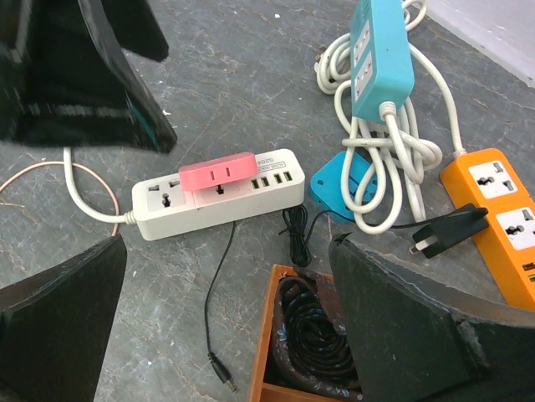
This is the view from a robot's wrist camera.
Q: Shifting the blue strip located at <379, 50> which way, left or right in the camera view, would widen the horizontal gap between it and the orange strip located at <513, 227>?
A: Left.
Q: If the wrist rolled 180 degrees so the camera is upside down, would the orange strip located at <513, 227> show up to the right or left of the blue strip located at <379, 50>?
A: Left.
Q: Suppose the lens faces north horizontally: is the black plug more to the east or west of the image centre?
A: East.
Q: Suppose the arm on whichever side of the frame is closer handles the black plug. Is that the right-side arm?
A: Yes.
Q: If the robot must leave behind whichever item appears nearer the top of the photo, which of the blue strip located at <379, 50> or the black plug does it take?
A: The black plug.
